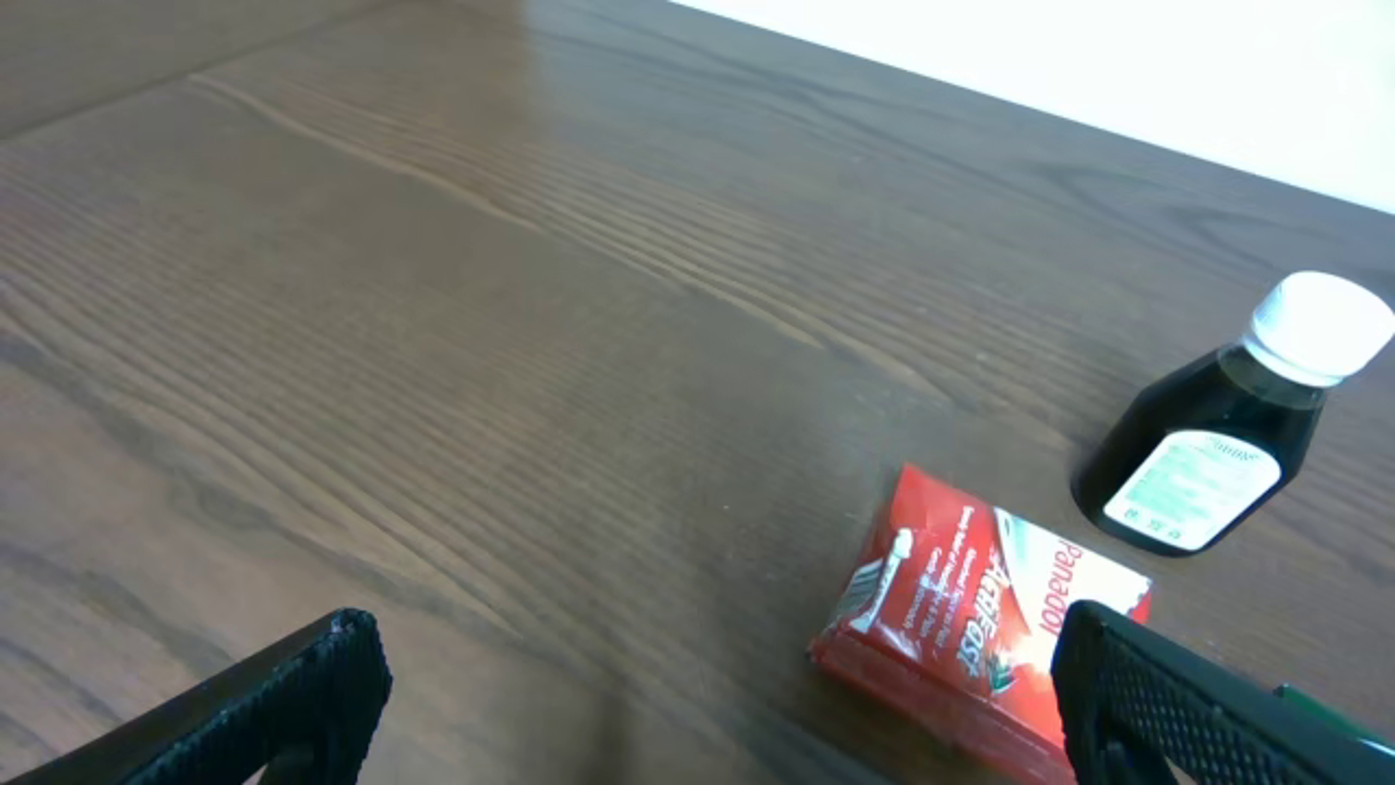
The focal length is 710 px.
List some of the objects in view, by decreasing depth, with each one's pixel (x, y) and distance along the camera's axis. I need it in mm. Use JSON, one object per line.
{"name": "dark bottle", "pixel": [1204, 445], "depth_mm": 231}
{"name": "red food box", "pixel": [953, 607], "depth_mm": 210}

